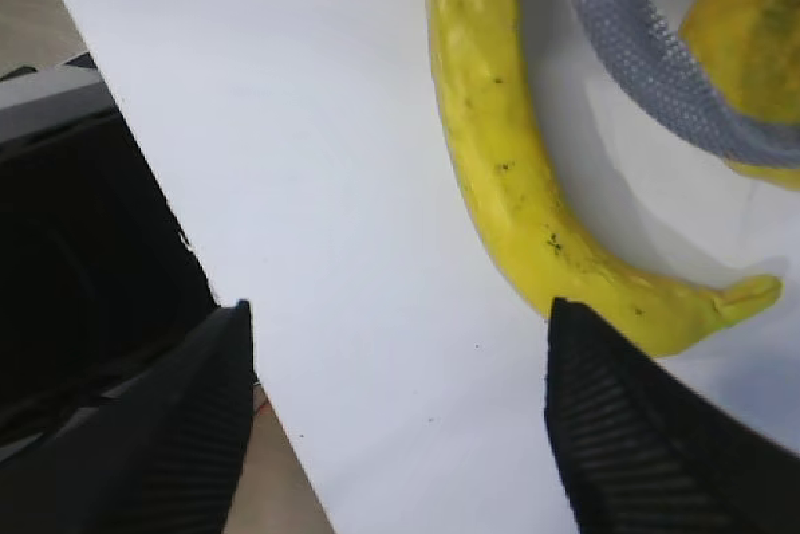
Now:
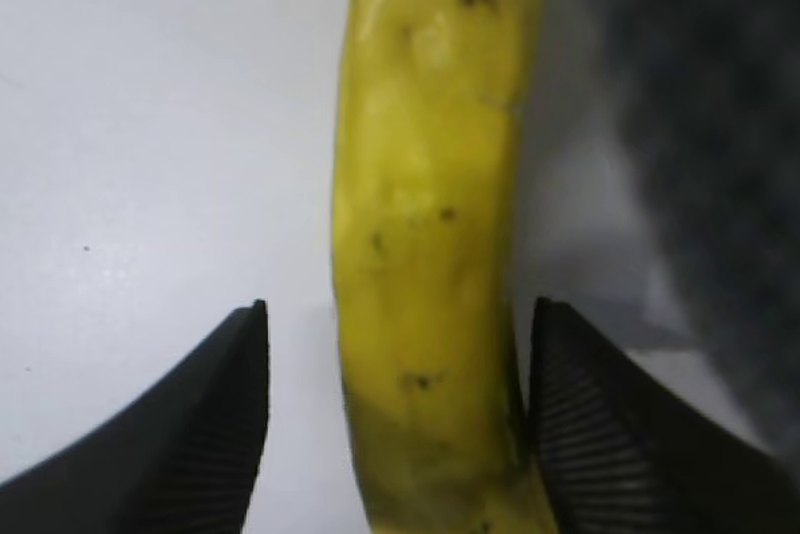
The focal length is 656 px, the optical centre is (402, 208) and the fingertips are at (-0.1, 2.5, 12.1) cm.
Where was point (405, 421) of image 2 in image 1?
[501, 190]
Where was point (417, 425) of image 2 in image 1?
[507, 190]
